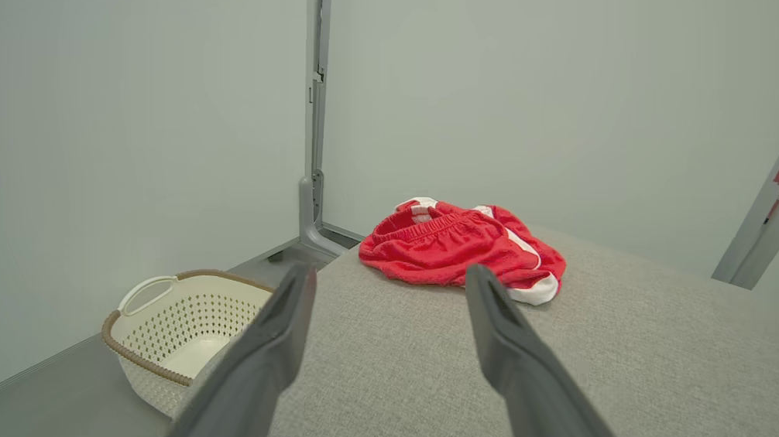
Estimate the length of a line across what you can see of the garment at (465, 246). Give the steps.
True span: about 21.1 cm
Edges: (374, 231), (565, 264)
Span in pixels = sqrt((565 - 374)^2 + (264 - 231)^2) = 194 px
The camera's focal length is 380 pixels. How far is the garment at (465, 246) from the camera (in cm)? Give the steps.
Depth = focal length * true span / span in pixels = 380 * 21.1 / 194 = 41.3 cm
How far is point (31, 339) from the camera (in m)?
0.552
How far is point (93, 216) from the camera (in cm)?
57.8
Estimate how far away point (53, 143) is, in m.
0.503
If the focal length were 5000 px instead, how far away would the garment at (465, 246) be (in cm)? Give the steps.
Depth = focal length * true span / span in pixels = 5000 * 21.1 / 194 = 543.8 cm
